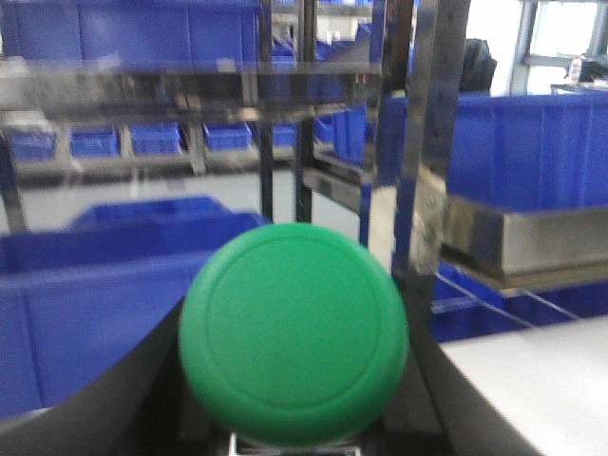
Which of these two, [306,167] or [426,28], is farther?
[306,167]

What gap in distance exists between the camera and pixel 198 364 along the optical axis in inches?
2.88

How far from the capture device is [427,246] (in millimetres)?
713

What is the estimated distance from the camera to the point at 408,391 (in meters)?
0.08

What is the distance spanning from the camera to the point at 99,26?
33.14 inches

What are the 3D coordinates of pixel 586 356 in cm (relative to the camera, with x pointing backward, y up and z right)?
(-60.8, -19.2, 37.8)

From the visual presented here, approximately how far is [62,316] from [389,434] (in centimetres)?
57.9

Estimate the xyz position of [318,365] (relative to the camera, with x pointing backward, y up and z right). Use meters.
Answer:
(-0.072, -0.024, 0.004)

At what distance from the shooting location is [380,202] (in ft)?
2.08

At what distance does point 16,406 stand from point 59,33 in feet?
1.99

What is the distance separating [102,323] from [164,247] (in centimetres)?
33.1

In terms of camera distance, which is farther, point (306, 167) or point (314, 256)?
point (306, 167)

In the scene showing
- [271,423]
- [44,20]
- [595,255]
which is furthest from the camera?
[44,20]

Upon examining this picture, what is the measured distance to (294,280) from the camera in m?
0.08

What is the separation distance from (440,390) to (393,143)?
1.818 feet

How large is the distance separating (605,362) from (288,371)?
68.1 cm

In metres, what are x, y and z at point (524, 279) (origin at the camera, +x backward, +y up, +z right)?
(-0.626, -0.095, 0.307)

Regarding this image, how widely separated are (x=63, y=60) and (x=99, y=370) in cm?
54.5

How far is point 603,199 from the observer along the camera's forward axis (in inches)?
24.67

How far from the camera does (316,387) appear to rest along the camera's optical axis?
71 mm

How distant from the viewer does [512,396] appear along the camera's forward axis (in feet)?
1.77

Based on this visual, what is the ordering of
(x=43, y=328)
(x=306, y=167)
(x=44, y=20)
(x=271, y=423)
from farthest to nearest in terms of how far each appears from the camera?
(x=306, y=167)
(x=44, y=20)
(x=43, y=328)
(x=271, y=423)

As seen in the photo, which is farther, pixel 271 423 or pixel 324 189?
pixel 324 189
